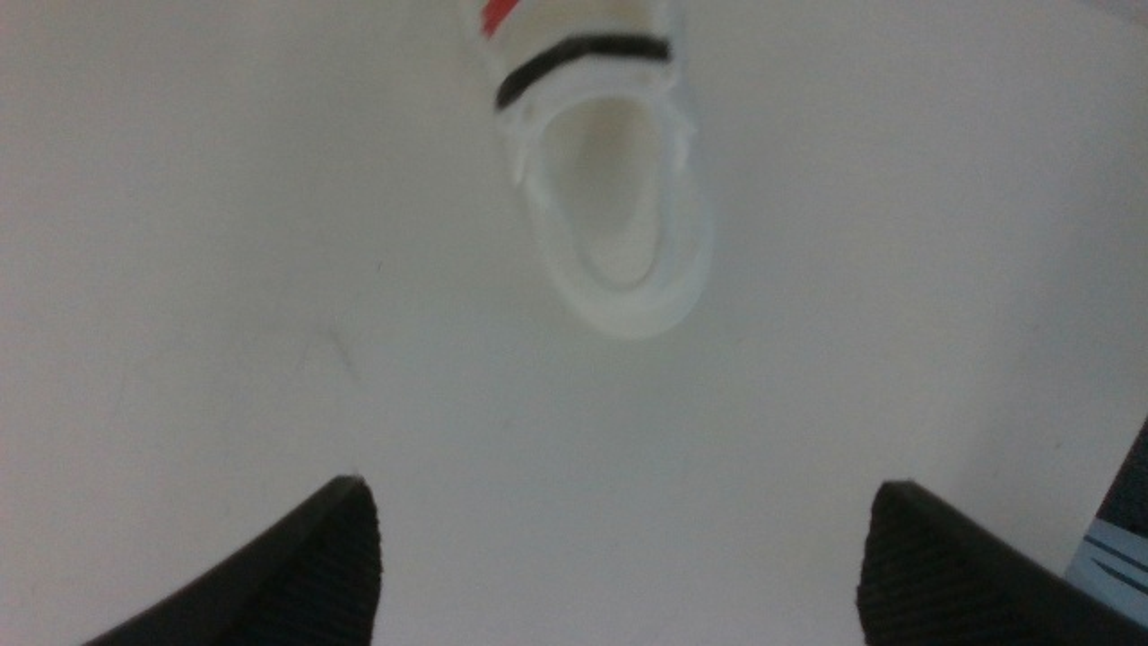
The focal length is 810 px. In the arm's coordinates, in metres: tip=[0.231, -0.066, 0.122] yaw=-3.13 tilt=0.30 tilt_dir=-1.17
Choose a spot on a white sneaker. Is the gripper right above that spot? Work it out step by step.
White sneaker: pixel (580, 54)
Going straight down, the gripper lands at: (641, 409)
Offset right in the image ≈ -0.012 m
Offset up in the image ≈ 0.086 m
Image right, in the arm's axes = (cos(yaw), sin(yaw)) = (cos(-3.13), sin(-3.13)) = (-1.000, -0.012)
Image up, in the arm's axes = (-sin(yaw), cos(yaw)) = (0.012, -1.000)
Move = offset right * image right + offset up * image up = -0.012 * (-1.000, -0.012) + 0.086 * (0.012, -1.000) = (0.013, -0.086) m
Goal = tip + move = (0.231, -0.066) + (0.013, -0.086) = (0.244, -0.152) m
Length of the move = sqrt(0.013^2 + (-0.086)^2) = 0.087 m
Lined up (within 0.02 m)? 0.087 >= 0.02, so no
